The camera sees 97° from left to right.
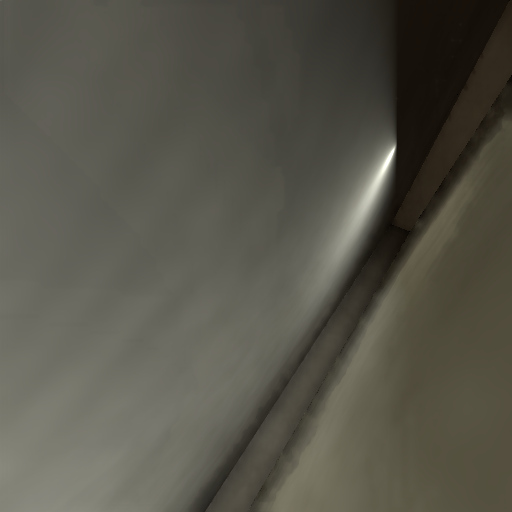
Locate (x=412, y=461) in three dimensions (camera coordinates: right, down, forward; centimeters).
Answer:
(4.8, 6.3, 7.0)

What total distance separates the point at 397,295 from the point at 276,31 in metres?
0.317

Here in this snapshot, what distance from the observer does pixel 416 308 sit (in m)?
0.170

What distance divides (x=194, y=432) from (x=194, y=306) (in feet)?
0.601

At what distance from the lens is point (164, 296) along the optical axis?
96 mm

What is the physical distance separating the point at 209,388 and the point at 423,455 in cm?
16.7

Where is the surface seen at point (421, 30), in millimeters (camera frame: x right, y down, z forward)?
(137, -187, 187)

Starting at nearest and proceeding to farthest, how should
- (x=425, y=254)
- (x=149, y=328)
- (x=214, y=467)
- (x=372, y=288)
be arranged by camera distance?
(x=149, y=328) → (x=425, y=254) → (x=214, y=467) → (x=372, y=288)

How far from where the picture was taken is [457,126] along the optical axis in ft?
2.729

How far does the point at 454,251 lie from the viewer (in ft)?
0.528

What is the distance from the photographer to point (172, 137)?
0.067 m

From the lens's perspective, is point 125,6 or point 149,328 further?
point 149,328

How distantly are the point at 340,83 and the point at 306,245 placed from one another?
12.7 centimetres

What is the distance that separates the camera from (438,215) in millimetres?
384

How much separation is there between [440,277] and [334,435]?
150 millimetres

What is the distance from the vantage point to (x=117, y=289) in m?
0.076

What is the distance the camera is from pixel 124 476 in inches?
5.82

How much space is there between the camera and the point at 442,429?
0.065 meters

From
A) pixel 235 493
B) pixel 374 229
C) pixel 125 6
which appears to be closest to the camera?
pixel 125 6

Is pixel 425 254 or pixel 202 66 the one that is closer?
pixel 202 66

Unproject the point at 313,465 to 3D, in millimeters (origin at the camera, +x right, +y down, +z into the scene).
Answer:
(50, 181, 196)

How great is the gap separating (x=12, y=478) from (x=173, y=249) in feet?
0.319

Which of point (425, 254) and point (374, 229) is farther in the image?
point (374, 229)
